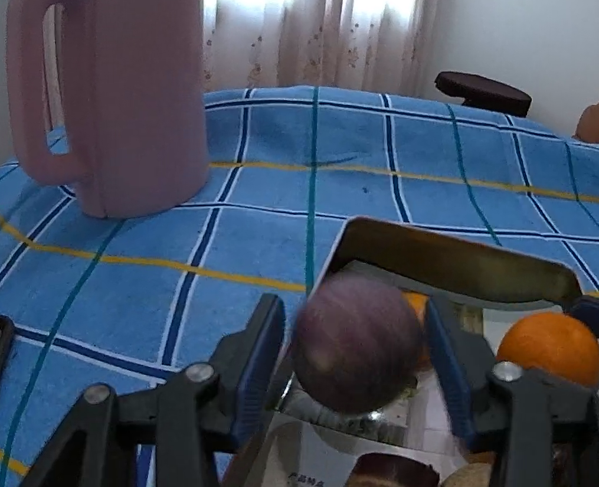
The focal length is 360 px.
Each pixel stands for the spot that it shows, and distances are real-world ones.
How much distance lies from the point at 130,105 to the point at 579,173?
475 millimetres

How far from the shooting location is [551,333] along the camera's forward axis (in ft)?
0.366

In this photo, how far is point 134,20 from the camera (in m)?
0.199

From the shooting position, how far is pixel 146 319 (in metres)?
0.193

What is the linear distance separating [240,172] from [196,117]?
0.236ft

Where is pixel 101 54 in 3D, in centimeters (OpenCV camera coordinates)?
(-14.5, -12.6, 20.1)

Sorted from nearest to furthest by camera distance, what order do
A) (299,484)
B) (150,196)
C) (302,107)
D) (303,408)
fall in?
(299,484) < (303,408) < (150,196) < (302,107)

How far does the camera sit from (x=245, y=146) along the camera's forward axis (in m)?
0.365

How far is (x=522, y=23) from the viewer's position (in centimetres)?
172.1

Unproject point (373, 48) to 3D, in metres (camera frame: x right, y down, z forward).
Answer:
(0.357, -0.993, 1.622)

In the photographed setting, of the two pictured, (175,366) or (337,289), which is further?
(175,366)

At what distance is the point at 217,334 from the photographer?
0.189 meters

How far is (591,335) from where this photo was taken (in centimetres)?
10.8

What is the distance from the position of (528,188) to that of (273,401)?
1.110 ft

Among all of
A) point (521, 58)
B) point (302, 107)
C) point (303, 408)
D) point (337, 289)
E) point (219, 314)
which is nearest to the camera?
point (337, 289)

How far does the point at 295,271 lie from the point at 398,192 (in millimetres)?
144

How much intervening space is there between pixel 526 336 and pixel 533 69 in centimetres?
254.9

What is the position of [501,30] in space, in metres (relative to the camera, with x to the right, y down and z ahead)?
(1.326, -1.431, 1.831)

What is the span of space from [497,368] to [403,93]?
2.293 m

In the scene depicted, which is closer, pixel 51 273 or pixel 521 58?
pixel 51 273

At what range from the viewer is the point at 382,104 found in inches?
14.42

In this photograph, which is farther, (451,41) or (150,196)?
(451,41)

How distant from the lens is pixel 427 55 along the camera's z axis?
2.092 meters
